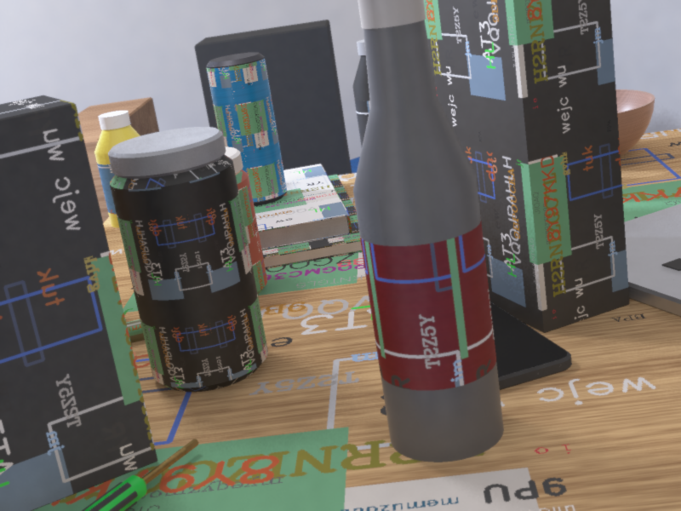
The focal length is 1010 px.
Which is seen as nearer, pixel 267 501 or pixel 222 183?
pixel 267 501

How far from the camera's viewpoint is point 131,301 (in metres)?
0.81

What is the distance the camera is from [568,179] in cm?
61.7

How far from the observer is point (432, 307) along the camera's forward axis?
48.1 cm

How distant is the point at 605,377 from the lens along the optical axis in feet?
1.86

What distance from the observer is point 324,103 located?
2522mm

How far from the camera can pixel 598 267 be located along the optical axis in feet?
2.11

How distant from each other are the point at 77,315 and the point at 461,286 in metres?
0.19

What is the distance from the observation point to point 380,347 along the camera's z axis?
50.8cm

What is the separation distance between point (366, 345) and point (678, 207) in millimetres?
300

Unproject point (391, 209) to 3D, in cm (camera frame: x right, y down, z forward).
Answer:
(2.3, -2.1, 46.9)

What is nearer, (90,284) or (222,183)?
(90,284)

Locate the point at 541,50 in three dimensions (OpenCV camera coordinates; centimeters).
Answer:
(11.7, -11.9, 58.8)

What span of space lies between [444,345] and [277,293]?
0.31 meters

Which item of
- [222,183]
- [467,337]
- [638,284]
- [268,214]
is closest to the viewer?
[467,337]

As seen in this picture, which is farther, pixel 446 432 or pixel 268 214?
pixel 268 214

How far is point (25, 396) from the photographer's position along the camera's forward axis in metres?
0.51

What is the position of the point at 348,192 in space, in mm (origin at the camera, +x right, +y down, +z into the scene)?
(8, -65, 1044)

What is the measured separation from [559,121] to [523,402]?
171 millimetres

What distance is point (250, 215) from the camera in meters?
0.76

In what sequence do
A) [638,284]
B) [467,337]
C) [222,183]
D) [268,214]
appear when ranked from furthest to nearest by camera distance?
[268,214] > [638,284] > [222,183] > [467,337]

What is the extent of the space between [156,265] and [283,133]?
197.3 cm

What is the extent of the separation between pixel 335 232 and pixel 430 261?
394 millimetres
